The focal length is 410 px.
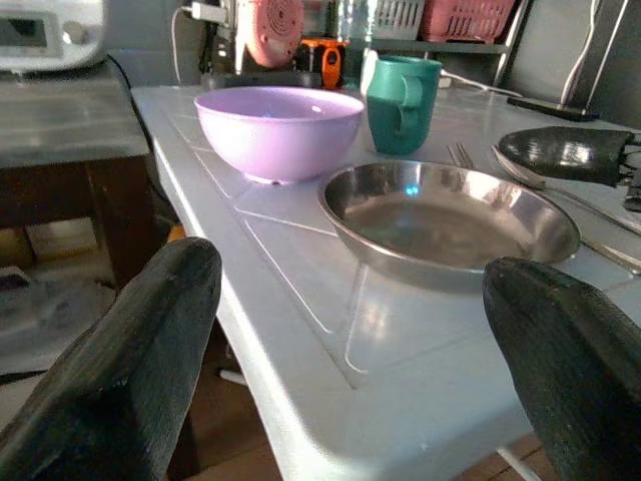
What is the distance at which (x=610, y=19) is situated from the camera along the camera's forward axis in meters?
0.839

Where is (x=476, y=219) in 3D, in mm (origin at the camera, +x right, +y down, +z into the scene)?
(110, -14, 296)

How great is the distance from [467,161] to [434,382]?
303mm

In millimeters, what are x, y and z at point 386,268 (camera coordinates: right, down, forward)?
(33, 15, 222)

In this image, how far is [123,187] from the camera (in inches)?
17.65

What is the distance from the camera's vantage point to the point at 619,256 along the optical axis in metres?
0.268

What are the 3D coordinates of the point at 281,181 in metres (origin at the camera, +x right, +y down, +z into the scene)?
(-0.036, -0.048, 0.337)

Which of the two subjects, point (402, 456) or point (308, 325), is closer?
point (402, 456)

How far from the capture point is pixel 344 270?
0.779 ft

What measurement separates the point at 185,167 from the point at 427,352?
0.279 metres

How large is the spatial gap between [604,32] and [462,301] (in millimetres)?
945

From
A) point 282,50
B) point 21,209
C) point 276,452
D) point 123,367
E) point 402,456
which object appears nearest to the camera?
point 123,367

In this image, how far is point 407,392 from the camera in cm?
16.2

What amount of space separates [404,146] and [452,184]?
0.109m

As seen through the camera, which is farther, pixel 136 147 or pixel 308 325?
pixel 136 147

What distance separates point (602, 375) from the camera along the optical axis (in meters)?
0.061

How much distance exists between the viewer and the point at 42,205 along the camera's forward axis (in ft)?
1.385

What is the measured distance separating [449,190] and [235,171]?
18.3cm

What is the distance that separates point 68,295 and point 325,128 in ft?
2.648

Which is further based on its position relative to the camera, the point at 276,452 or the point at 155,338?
the point at 276,452

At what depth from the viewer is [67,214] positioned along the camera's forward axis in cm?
44.1

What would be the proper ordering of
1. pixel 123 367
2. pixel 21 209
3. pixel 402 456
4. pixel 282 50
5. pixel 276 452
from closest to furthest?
pixel 123 367, pixel 402 456, pixel 276 452, pixel 21 209, pixel 282 50

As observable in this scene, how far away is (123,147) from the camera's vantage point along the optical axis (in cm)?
42.2
